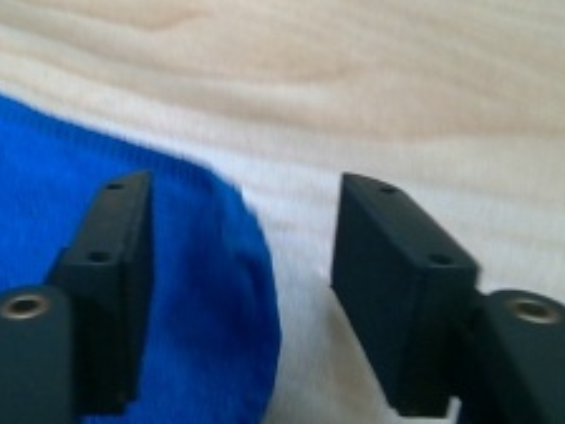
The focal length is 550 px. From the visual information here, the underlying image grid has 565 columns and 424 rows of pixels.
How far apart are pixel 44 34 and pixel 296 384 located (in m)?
0.126

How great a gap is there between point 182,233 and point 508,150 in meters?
0.079

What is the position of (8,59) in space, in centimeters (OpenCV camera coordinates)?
(-8.2, -4.6, 15.2)

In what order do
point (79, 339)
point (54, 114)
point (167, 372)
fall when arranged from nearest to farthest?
point (79, 339) < point (167, 372) < point (54, 114)

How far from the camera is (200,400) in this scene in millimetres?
110

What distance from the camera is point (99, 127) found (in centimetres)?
14.0

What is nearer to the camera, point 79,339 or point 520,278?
point 79,339

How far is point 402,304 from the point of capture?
0.078m

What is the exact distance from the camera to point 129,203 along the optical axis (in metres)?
0.089

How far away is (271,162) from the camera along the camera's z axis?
135mm

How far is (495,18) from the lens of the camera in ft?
0.524

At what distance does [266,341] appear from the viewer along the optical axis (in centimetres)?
11.5

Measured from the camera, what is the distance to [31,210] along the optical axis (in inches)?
5.05

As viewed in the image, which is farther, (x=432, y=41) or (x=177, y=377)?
(x=432, y=41)

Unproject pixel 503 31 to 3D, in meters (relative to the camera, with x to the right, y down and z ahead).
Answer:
(0.059, -0.049, 0.157)

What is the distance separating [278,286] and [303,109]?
4.9cm

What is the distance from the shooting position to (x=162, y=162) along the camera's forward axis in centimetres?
13.3

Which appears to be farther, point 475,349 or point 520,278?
point 520,278

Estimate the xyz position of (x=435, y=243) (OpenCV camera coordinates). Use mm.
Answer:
(21, 4, 80)

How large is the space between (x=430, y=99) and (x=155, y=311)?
8.8 cm

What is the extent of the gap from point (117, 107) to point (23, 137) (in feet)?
0.087

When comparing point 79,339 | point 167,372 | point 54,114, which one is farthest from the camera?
point 54,114
